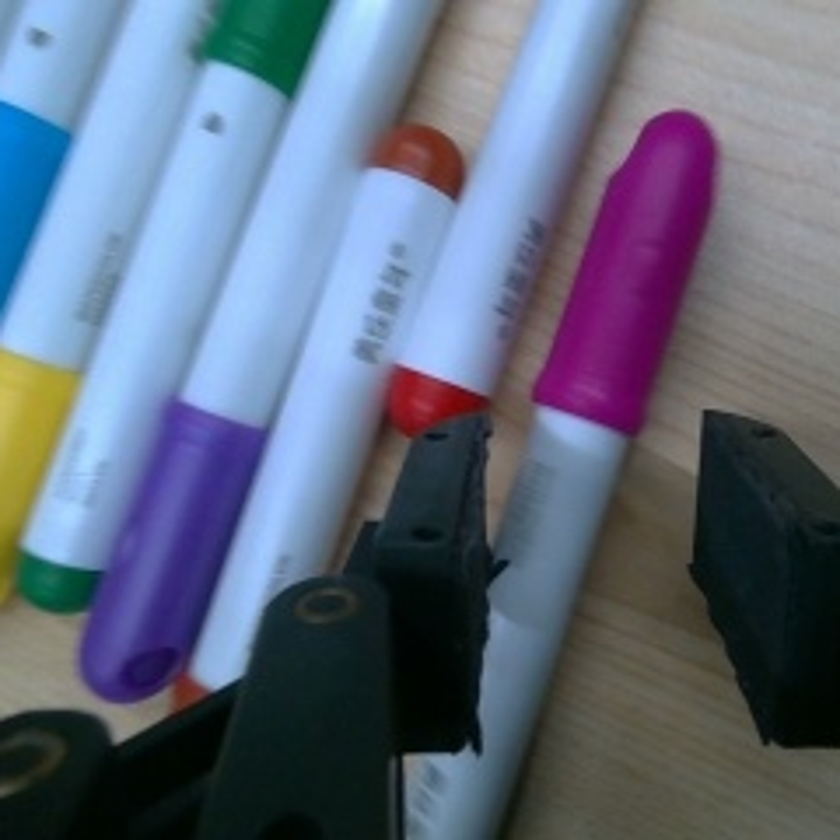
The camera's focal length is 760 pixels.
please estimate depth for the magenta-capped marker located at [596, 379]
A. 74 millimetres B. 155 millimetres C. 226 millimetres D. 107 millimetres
D
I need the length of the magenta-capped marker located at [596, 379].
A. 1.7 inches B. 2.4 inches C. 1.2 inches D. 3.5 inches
A
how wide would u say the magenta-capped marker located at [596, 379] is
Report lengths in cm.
1.5 centimetres
